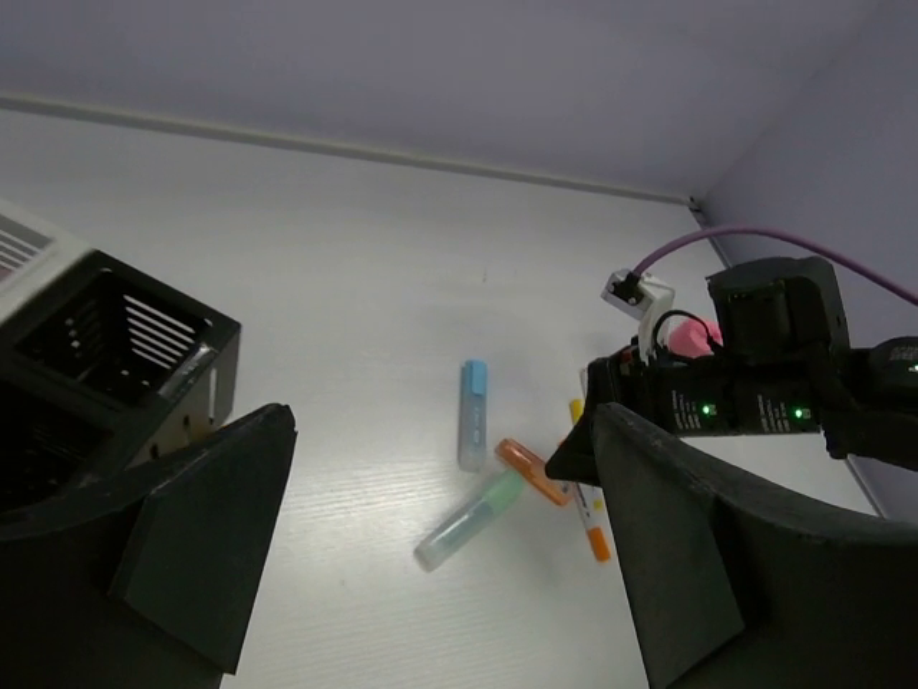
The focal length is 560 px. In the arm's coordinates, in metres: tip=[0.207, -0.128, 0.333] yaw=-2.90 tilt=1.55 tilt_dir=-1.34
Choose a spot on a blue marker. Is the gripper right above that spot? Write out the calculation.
Blue marker: pixel (474, 405)
Spot straight below the gripper: (294, 643)
Offset right in the image ≈ 0.131 m
Offset up in the image ≈ 0.215 m
Image right, in the arm's axes = (cos(yaw), sin(yaw)) = (cos(-2.90), sin(-2.90)) = (-0.971, -0.239)
Image up, in the arm's axes = (-sin(yaw), cos(yaw)) = (0.239, -0.971)
Move = offset right × image right + offset up × image up = 0.131 × (-0.971, -0.239) + 0.215 × (0.239, -0.971) = (-0.076, -0.240) m
Target = tip + move = (0.207, -0.128) + (-0.076, -0.240) = (0.131, -0.368) m
Length of the move = √((-0.076)² + (-0.240)²) = 0.252 m
Lined up (within 0.02 m)? 0.252 ≥ 0.02, so no
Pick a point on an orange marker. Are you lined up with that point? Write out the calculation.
Orange marker: pixel (527, 462)
Spot straight below the gripper: (294, 643)
Offset right in the image ≈ 0.187 m
Offset up in the image ≈ 0.165 m
Image right, in the arm's axes = (cos(yaw), sin(yaw)) = (cos(-2.90), sin(-2.90)) = (-0.971, -0.239)
Image up, in the arm's axes = (-sin(yaw), cos(yaw)) = (0.239, -0.971)
Move = offset right × image right + offset up × image up = 0.187 × (-0.971, -0.239) + 0.165 × (0.239, -0.971) = (-0.142, -0.205) m
Target = tip + move = (0.207, -0.128) + (-0.142, -0.205) = (0.065, -0.333) m
Length of the move = √((-0.142)² + (-0.205)²) = 0.249 m
Lined up (within 0.02 m)? 0.249 ≥ 0.02, so no
